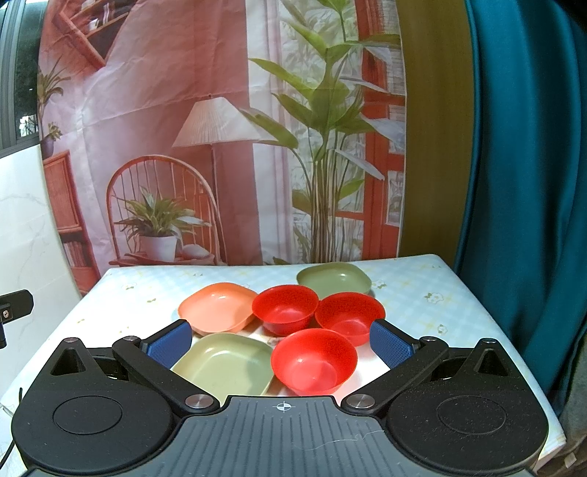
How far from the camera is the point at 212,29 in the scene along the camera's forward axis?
1.659 feet

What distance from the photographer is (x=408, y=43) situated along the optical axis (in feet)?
1.557

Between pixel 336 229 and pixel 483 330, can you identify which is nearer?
pixel 483 330

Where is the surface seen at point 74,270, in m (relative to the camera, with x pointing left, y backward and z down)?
(0.863, -0.910, 0.054)

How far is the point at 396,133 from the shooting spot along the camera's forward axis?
0.589 meters

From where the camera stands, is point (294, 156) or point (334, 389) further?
point (294, 156)

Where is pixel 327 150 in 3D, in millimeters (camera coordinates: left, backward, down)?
(-113, -636, -262)

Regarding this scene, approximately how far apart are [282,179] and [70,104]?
77.8 centimetres

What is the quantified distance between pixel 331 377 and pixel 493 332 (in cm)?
33.7

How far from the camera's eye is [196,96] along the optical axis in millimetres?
596

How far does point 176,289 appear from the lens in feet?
2.070

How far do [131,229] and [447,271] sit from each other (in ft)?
3.082

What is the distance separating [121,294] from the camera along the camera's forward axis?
61.3 centimetres

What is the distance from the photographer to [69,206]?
77.6cm

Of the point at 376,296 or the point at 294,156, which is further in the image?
the point at 294,156

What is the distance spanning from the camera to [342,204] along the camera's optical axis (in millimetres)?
691

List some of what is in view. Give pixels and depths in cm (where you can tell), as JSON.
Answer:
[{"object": "teal curtain", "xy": [521, 183]}, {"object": "darker green plate", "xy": [333, 280], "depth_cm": 61.3}, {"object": "light green plate", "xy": [226, 366], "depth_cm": 40.1}, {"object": "orange plate", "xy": [218, 306], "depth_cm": 54.8}, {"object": "table", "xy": [433, 290], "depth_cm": 54.2}]

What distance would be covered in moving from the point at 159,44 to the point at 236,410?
2.759ft
